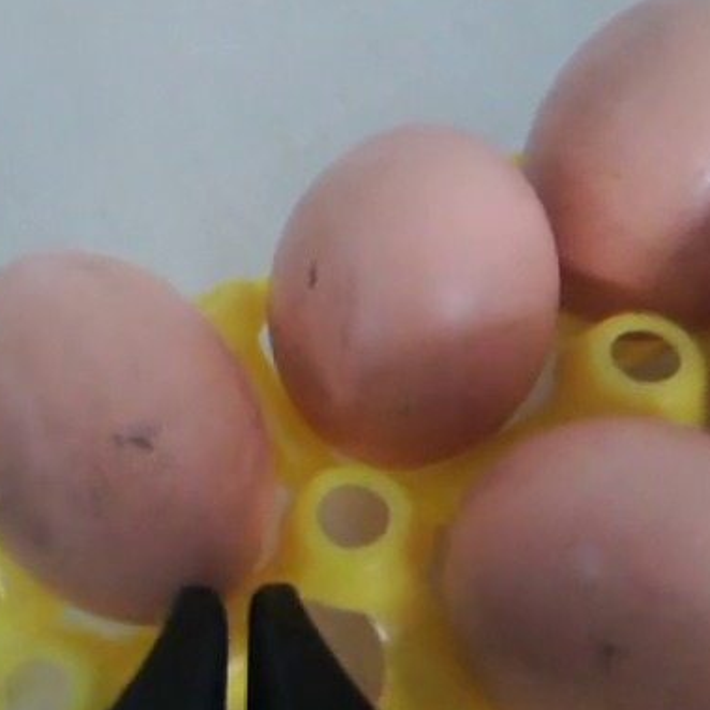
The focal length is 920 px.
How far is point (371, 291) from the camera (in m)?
0.117
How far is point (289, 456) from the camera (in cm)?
13.3
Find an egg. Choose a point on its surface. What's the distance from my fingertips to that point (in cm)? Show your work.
Where the fingertips would meet: at (236, 650), depth ≈ 12.0 cm
Egg: at (103, 435), depth ≈ 11.3 cm
Forward = object depth - fingertip depth = 11.3 - 12.0 = -0.7 cm
Right of the fingertips ≈ -1.6 cm
Down from the fingertips ≈ -2.8 cm
Straight-line distance = √(forward² + right² + down²) = √((-0.7)² + (-1.6)² + (-2.8)²) = 3.3 cm
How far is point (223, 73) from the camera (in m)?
0.246
